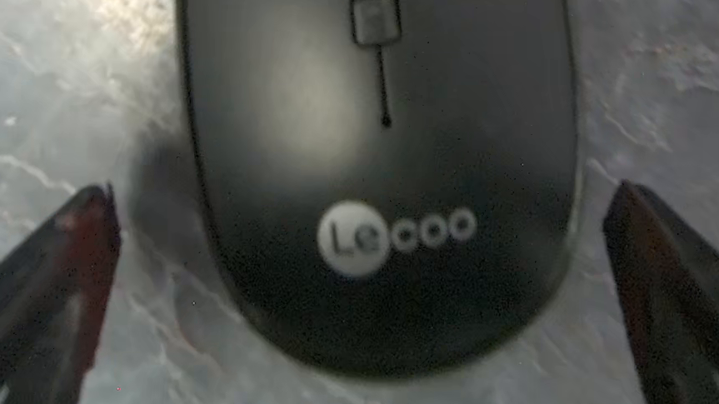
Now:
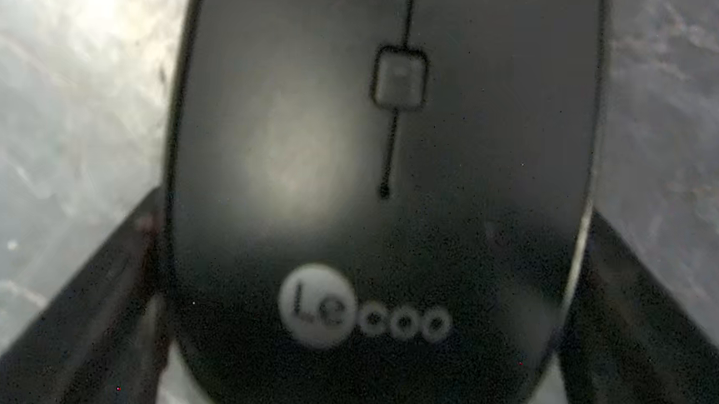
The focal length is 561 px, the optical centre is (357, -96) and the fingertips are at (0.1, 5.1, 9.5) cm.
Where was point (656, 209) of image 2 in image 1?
[620, 68]
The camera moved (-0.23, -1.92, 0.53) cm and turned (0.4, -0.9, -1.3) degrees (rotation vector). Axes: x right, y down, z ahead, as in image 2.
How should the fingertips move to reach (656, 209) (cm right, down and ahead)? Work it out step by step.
In image 1: (620, 68)
Lens distortion: small
With the camera's turn undone = (620, 68) rotated by (-0.4, 0.9, 1.3) degrees = (628, 80)
Parallax in y = 80 - 209 = -129 px
Pixels from centre = 80 - (-96) = 176 px
Depth = (focal length * move down - pixels from centre * move ahead) / parallax = (561 * (-1.92) - 176 * 0.53) / (-129) = (-1077.12 - 93.28) / (-129) = -1170.4 / (-129) = 9.1 cm
Right of the camera ~ 4.8 cm
Down from the camera ~ 4.6 cm
From the fingertips = (right, down, depth) - fingertips = (4.8, 4.6, 9.1) - (0.1, 5.1, 9.5) = (4.7, -0.5, -0.4) cm
If I closed now, would that point be between the fingertips? maybe
